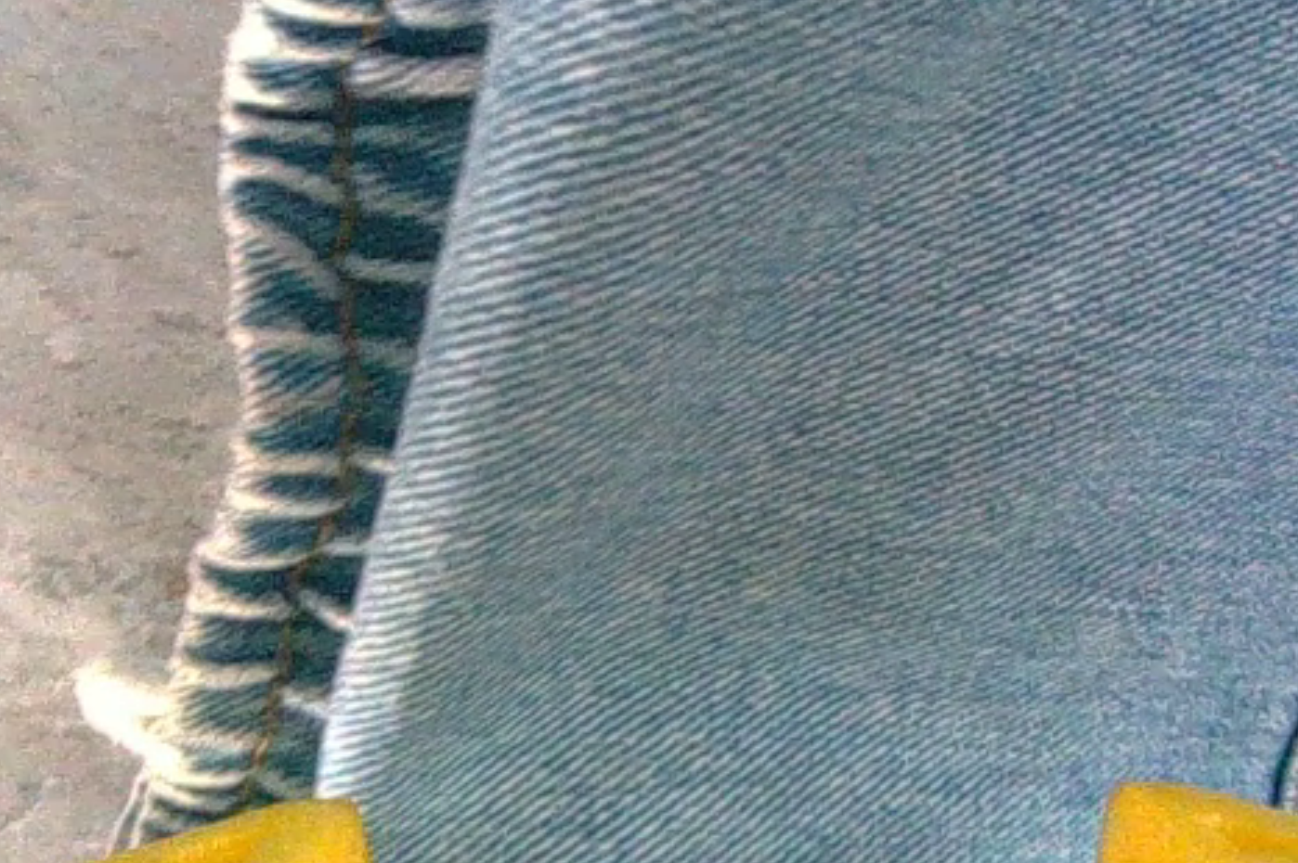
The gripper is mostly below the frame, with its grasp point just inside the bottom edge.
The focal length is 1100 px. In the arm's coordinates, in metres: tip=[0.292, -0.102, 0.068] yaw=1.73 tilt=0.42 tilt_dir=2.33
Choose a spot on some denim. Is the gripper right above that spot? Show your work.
Denim: at (920, 327)
Going straight down, the gripper lands at: (655, 739)
Offset right in the image ≈ 0.029 m
Offset up in the image ≈ 0.041 m
Image right, in the arm's axes = (cos(yaw), sin(yaw)) = (cos(1.73), sin(1.73)) = (-0.159, 0.987)
Image up, in the arm's axes = (-sin(yaw), cos(yaw)) = (-0.987, -0.159)
Move = offset right × image right + offset up × image up = 0.029 × (-0.159, 0.987) + 0.041 × (-0.987, -0.159) = (-0.045, 0.022) m
Goal = tip + move = (0.292, -0.102) + (-0.045, 0.022) = (0.247, -0.080) m
Distance to move = √((-0.045)² + 0.022²) = 0.050 m
Lined up (within 0.02 m)? 0.050 ≥ 0.02, so no
